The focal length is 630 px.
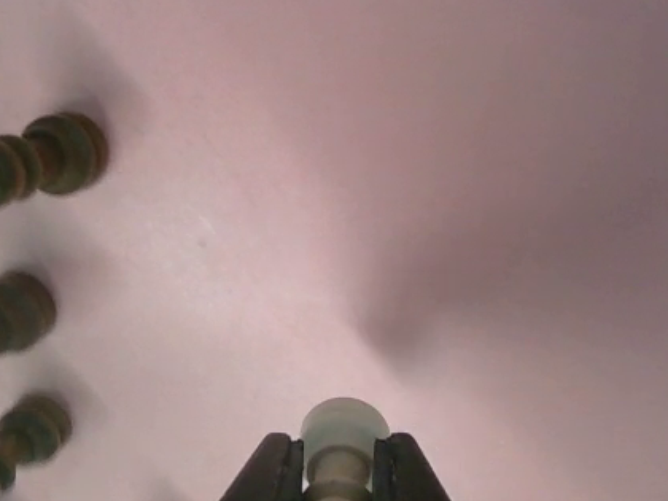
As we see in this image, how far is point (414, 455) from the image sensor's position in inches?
3.19

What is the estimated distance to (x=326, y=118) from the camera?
111 mm

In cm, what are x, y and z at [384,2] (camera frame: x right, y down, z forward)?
(0.8, -4.1, 10.3)

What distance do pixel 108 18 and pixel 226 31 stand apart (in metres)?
0.023

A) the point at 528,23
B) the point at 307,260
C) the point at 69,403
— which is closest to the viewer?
the point at 528,23

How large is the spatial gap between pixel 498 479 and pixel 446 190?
0.061 meters

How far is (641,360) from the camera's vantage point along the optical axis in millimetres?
113

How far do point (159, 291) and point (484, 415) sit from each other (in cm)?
7.1

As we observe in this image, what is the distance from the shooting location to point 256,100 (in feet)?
0.371

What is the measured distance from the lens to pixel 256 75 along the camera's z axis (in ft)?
0.366

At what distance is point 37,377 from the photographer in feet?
0.472

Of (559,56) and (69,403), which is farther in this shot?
(69,403)

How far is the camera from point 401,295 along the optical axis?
11.9 cm

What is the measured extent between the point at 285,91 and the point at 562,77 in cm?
4.7

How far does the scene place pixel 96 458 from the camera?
5.82 inches

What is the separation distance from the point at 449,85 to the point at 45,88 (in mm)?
78

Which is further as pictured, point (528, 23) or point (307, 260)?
point (307, 260)

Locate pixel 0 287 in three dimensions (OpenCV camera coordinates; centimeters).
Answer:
(-6.9, 0.8, 12.9)

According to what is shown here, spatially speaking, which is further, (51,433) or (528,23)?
(51,433)

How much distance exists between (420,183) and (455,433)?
5.2 centimetres

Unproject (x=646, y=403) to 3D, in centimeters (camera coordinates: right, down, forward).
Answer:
(5.8, 2.8, 11.5)

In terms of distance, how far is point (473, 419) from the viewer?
4.87 inches

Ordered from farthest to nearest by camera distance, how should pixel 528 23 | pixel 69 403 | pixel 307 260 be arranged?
pixel 69 403 → pixel 307 260 → pixel 528 23
